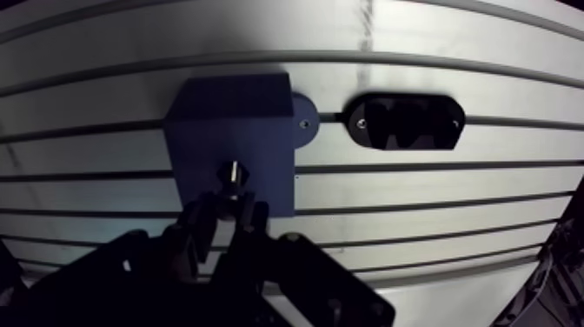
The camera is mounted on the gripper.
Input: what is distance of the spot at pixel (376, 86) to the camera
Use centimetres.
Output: roughly 24.1 cm
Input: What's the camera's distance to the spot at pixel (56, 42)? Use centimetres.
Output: roughly 20.0 cm
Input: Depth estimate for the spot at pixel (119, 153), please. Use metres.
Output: roughly 0.267 m
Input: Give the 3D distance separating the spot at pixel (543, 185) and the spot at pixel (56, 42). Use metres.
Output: roughly 0.514 m
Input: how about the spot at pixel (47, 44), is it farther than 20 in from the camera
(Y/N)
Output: N
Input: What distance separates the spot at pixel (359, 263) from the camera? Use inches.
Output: roughly 14.5 in
